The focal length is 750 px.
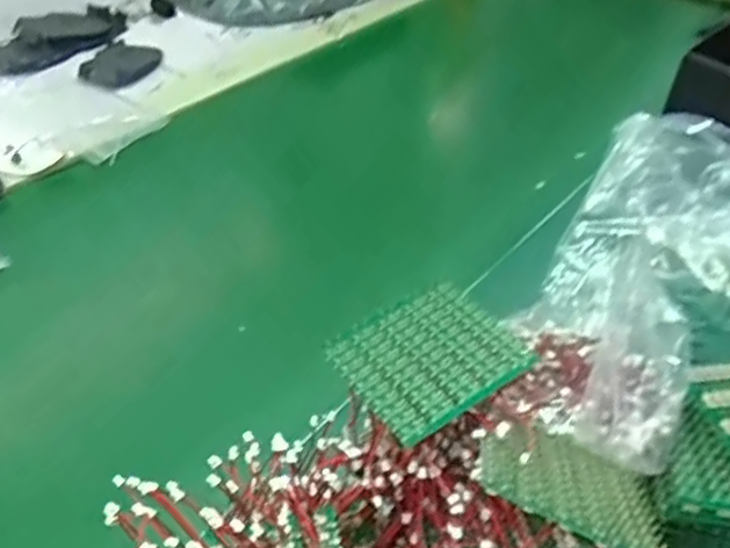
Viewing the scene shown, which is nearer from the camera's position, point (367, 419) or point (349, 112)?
point (367, 419)

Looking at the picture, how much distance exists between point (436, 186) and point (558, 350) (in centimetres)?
94.8

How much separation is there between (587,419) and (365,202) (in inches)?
40.21

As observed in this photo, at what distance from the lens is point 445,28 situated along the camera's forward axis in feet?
3.862

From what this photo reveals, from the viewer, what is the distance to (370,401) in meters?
0.382

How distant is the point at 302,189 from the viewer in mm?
1411

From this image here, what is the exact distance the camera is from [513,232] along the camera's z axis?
4.659 feet

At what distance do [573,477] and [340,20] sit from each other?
32.39 inches

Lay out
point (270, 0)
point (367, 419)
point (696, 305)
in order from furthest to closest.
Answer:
point (270, 0)
point (696, 305)
point (367, 419)

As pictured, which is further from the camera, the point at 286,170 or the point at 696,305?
the point at 286,170

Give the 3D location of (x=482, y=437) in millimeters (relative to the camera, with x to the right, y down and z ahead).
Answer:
(56, 78, 359)

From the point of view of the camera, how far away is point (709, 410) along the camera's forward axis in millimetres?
419

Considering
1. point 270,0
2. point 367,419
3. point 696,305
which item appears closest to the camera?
point 367,419

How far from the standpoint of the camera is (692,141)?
67.5cm

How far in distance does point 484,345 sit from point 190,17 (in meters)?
0.782

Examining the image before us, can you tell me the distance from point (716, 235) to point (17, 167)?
0.641 m

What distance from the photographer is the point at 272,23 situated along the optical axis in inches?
40.34

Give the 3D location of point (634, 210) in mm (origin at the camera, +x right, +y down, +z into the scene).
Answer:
(251, -59, 699)

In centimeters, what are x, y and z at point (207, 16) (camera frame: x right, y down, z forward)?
(-21.2, -34.6, 100.8)

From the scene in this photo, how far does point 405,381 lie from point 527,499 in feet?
0.290

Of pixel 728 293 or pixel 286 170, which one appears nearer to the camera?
pixel 728 293

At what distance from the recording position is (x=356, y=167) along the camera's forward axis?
4.537 feet

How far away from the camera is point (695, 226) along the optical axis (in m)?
0.656
